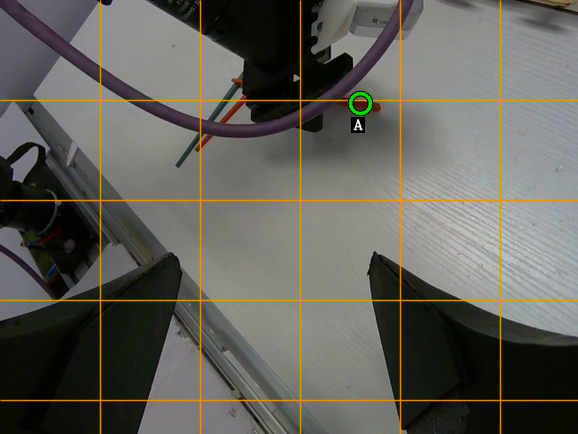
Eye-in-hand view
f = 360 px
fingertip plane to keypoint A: 24 centimeters
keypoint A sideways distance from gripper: right by 8 centimeters
